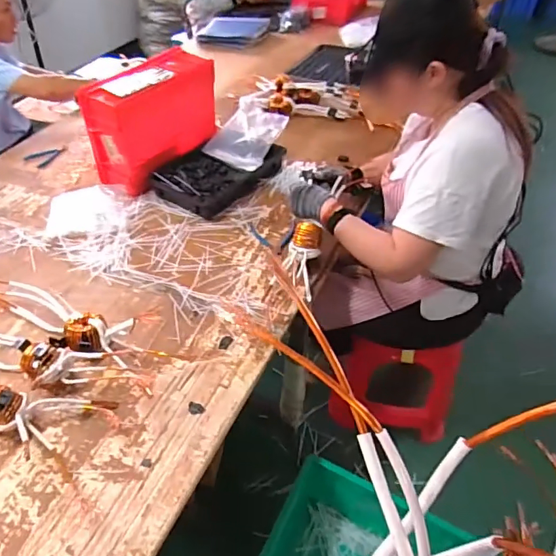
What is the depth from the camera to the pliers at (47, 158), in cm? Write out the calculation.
Edge pixels: (23, 159), (66, 149)
Real size across the line of sight ~ 15.3 cm
Size in the image = sqrt((66 - 23)**2 + (159 - 149)**2) = 44 px
Focal length ~ 460 px
Distance from the camera = focal length * real size / size in the image = 460 * 15.3 / 44 = 160.0 cm
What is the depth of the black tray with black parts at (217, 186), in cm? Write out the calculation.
Edge pixels: (150, 186), (285, 150)
Real size across the line of sight ~ 42.2 cm
Size in the image = sqrt((285 - 150)**2 + (186 - 150)**2) = 140 px
Distance from the camera = focal length * real size / size in the image = 460 * 42.2 / 140 = 138.7 cm
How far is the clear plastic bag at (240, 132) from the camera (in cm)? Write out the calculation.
Edge pixels: (263, 98), (219, 160)
Real size across the line of sight ~ 23.6 cm
Size in the image = sqrt((263 - 219)**2 + (160 - 98)**2) = 76 px
Distance from the camera = focal length * real size / size in the image = 460 * 23.6 / 76 = 142.8 cm
